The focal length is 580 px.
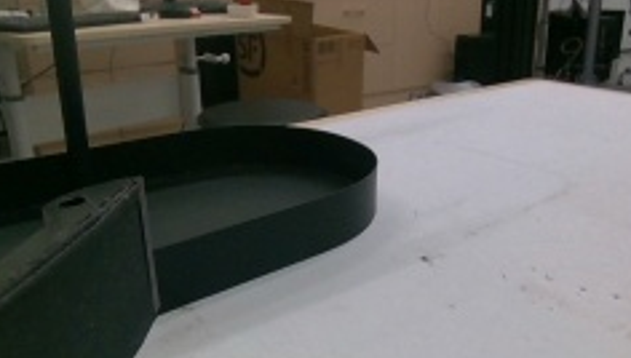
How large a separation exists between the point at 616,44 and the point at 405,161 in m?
4.008

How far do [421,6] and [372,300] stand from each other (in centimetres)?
323.3

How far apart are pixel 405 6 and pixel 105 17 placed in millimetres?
2026

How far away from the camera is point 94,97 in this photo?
75.01 inches

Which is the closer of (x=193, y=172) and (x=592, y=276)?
(x=592, y=276)

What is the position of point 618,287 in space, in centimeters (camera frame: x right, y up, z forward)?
(14.0, -5.0, 25.4)

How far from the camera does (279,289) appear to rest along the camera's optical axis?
0.870 feet

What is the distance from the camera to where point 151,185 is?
38.7 centimetres

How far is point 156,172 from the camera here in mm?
394

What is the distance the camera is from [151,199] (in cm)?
37.3

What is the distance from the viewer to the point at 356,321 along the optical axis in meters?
0.238

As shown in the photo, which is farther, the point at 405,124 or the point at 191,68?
the point at 191,68

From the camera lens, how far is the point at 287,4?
7.374 ft

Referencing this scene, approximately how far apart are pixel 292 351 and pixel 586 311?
4.92 inches

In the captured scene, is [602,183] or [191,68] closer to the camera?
[602,183]

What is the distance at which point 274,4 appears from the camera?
2282 millimetres

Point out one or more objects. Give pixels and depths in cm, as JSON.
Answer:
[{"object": "tray", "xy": [247, 201], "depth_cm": 36.4}]

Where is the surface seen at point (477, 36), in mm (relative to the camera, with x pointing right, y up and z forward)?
(955, 842, 3325)
